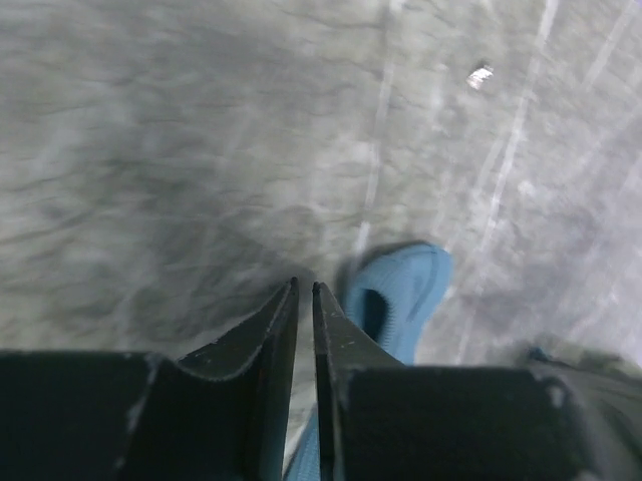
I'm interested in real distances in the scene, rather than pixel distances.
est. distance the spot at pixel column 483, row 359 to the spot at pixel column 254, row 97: 0.242 m
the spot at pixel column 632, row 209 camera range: 0.361 m
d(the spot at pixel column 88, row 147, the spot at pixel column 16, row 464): 0.089 m
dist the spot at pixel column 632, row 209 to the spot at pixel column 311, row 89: 0.374 m
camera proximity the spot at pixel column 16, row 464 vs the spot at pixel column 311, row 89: the spot at pixel column 16, row 464
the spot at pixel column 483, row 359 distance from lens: 0.276 m
